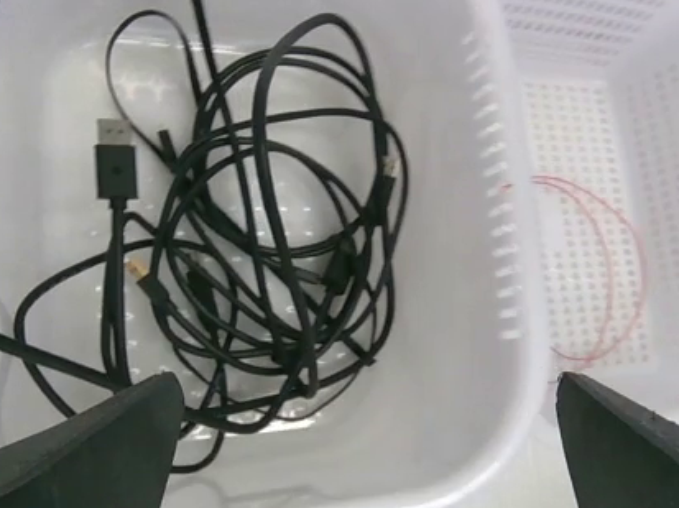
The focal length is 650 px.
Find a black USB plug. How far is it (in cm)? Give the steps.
Pixel: (115, 153)
Endpoints: (113, 118), (118, 202)
Size in pixels = √((118 − 113)² + (202 − 118)²) = 84 px
True size ≈ 4.4 cm
Distance from the camera = focal length × true size / size in pixels = 650 × 4.4 / 84 = 34.0 cm
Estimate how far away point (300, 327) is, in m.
0.447
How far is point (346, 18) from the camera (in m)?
0.425
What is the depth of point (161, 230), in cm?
39.9
